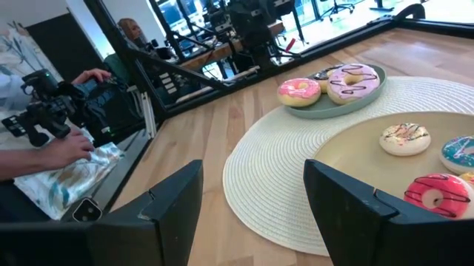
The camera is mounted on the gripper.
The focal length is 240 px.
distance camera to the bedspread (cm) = can't see any bedspread
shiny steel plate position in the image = not in view
end effector tip to the blue-grey plate distance (cm) = 32.5
